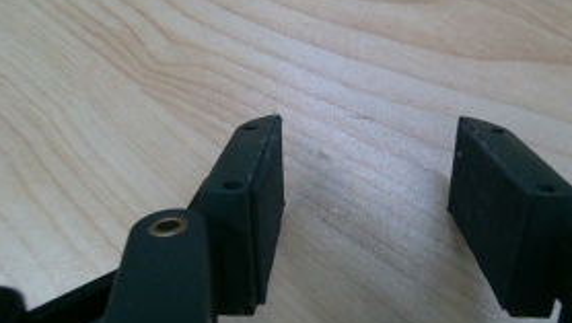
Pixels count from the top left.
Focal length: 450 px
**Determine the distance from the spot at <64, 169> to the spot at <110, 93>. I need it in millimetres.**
26 mm

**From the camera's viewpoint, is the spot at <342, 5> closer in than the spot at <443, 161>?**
no

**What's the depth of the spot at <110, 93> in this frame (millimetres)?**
138 mm

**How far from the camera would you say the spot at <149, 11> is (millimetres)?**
151 mm

